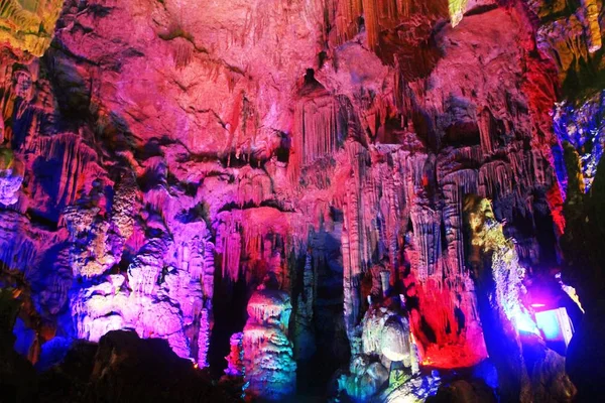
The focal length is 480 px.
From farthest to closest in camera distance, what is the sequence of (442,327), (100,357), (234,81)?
(234,81), (442,327), (100,357)

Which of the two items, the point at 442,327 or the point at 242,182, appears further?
the point at 242,182

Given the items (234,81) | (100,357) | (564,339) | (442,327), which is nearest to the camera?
(100,357)

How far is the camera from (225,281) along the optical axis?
14.3 metres

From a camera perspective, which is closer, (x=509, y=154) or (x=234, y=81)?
(x=509, y=154)

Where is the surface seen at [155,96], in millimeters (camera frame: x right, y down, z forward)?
(-3931, -2823, 12773)

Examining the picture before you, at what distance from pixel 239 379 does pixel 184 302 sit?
2626 mm

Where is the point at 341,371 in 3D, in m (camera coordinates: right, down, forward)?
(1.06, 4.66, 13.07)

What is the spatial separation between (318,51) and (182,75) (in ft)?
11.9

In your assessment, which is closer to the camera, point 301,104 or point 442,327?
point 442,327

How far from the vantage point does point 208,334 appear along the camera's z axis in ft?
42.5

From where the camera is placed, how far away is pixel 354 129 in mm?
12422

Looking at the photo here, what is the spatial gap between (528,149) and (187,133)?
29.0 feet

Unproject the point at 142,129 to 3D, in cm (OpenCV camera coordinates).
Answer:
(-439, -198, 1309)

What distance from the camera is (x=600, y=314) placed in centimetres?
491

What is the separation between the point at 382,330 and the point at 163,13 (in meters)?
8.86

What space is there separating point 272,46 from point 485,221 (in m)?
6.56

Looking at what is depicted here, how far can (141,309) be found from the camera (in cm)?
1157

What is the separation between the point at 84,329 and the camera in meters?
10.3

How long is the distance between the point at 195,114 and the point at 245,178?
233 cm

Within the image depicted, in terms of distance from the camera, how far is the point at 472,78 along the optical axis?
1092 cm

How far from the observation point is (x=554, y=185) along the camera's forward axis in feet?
31.7

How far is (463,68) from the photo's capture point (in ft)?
35.6
